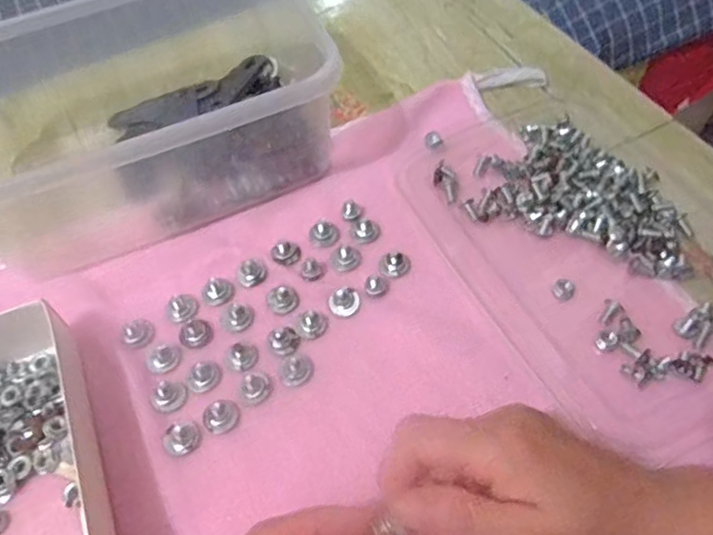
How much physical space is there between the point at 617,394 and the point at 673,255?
3.88 inches

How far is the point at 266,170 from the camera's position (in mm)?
399

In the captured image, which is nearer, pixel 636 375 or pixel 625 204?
pixel 636 375

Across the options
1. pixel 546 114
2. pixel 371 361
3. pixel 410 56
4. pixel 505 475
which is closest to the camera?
pixel 505 475

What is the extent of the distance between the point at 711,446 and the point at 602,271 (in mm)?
107

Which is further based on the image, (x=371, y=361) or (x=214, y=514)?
(x=371, y=361)

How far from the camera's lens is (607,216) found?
14.04 inches

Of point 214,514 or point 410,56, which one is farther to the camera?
point 410,56

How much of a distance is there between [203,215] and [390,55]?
8.47 inches

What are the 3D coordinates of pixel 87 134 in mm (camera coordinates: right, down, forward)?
(-204, -101, 448)

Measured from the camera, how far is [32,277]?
368 mm

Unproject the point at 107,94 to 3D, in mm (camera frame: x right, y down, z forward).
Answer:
(-205, -142, 486)

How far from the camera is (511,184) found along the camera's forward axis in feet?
1.25

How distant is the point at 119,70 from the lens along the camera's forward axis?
50.4cm

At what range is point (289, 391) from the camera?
31.8 centimetres

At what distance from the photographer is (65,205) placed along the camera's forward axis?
399 millimetres

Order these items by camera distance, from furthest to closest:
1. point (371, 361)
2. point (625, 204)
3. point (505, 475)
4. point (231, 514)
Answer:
point (625, 204) → point (371, 361) → point (231, 514) → point (505, 475)

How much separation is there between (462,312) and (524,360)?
4.3cm

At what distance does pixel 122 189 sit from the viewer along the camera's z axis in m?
0.40

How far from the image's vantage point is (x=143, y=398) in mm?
321

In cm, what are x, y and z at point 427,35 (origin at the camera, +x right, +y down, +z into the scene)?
(6.0, -19.6, 49.8)

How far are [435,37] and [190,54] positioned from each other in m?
0.21

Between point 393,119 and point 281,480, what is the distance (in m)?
0.26
